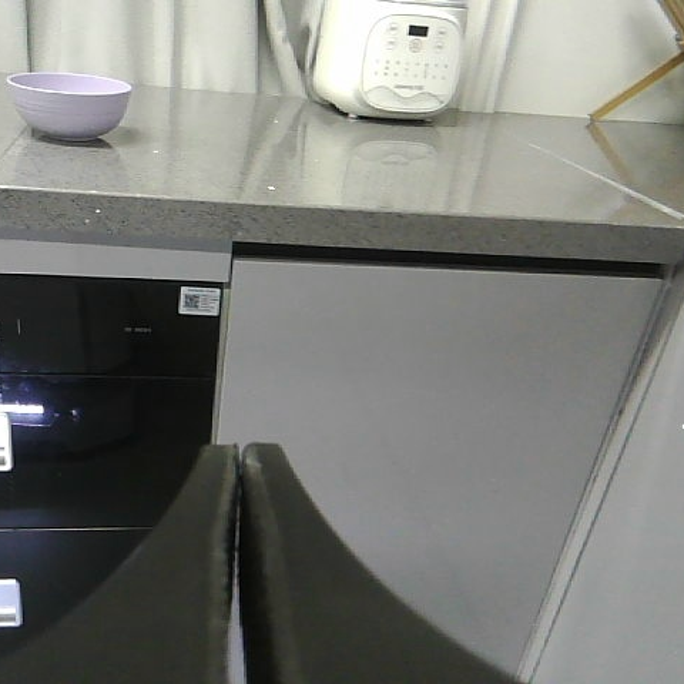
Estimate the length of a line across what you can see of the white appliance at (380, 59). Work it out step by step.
Real span ≈ 22.4 cm
Opposite edges: (317, 59), (460, 59)
Span in the image = 460 - 317 = 143 px
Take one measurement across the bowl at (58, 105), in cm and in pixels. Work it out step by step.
Real span ≈ 11.6 cm
Opposite edges: (15, 104), (126, 108)
Span in the image = sqrt((126 - 15)^2 + (108 - 104)^2) = 111 px
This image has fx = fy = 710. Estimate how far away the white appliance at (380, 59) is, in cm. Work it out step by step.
Distance = focal length * real span / span in the image = 710 * 22.4 / 143 = 111.2 cm
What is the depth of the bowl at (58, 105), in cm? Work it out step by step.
Distance = focal length * real span / span in the image = 710 * 11.6 / 111 = 74.2 cm
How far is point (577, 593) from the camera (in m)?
0.903
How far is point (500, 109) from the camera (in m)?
1.300
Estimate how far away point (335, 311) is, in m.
0.727
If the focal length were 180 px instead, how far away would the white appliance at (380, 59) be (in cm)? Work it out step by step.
Distance = focal length * real span / span in the image = 180 * 22.4 / 143 = 28.2 cm
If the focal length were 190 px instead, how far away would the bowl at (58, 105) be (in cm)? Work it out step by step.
Distance = focal length * real span / span in the image = 190 * 11.6 / 111 = 19.9 cm
